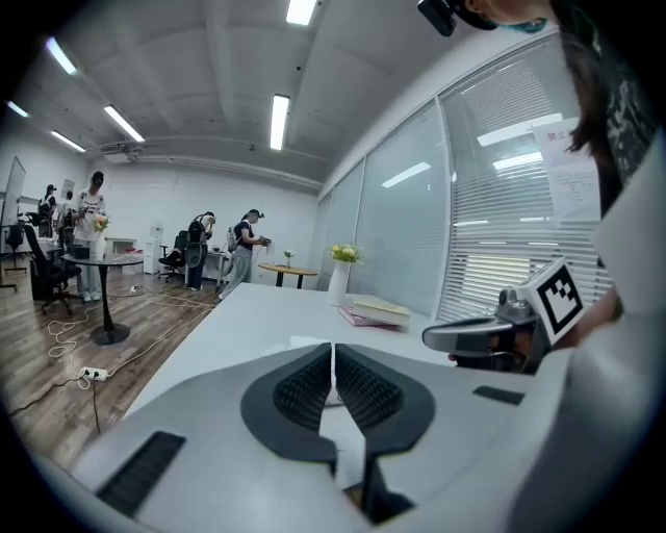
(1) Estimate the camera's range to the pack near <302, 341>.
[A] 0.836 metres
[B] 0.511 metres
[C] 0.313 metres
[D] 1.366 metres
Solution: C
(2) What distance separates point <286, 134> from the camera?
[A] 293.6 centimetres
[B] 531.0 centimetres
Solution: A
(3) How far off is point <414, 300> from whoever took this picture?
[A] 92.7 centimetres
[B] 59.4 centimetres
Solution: A
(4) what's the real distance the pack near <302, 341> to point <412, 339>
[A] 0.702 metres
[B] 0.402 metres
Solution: B
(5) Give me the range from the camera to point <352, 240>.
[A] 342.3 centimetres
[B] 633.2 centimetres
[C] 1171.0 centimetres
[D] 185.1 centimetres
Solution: D
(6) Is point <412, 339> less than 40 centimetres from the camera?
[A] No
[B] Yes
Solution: A
